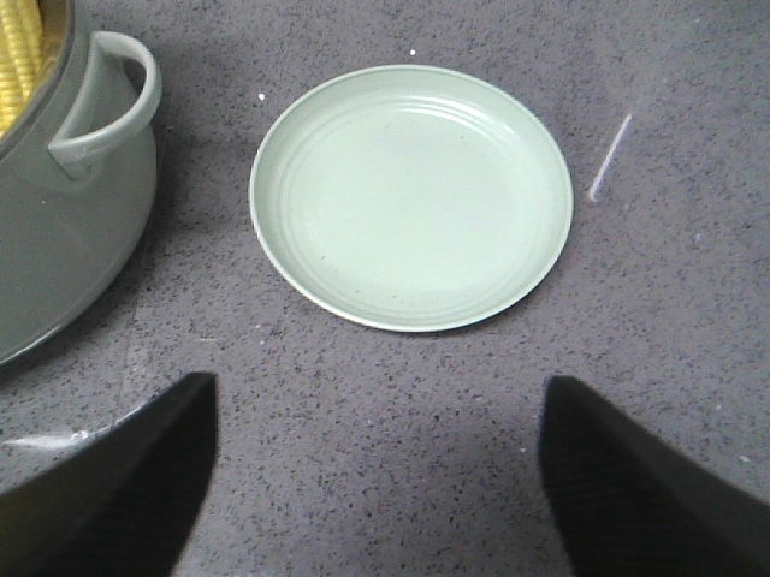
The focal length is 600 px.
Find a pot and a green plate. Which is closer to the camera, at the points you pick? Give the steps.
Pot: at (61, 227), depth ~ 28.9 cm
Green plate: at (409, 197), depth ~ 39.3 cm
Comparison: 28.9 < 39.3
Closer to the camera: pot
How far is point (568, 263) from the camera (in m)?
0.383
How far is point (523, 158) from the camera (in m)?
0.396
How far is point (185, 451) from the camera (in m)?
0.101
